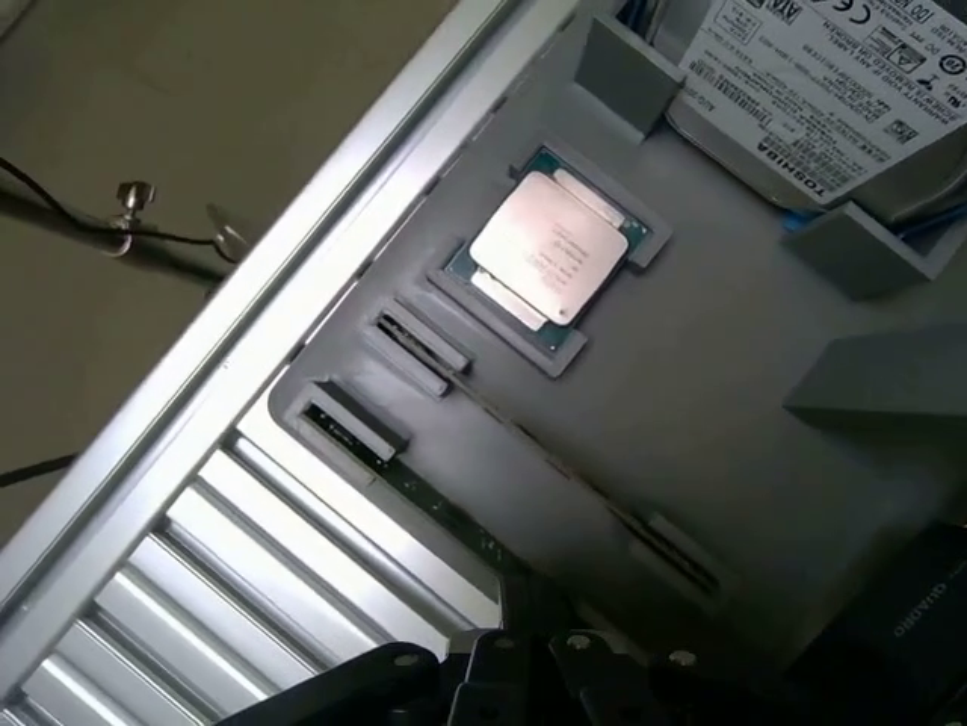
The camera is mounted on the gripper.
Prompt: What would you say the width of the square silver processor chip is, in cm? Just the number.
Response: 4.3

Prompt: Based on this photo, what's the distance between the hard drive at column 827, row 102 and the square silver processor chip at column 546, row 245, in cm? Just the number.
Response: 8.6

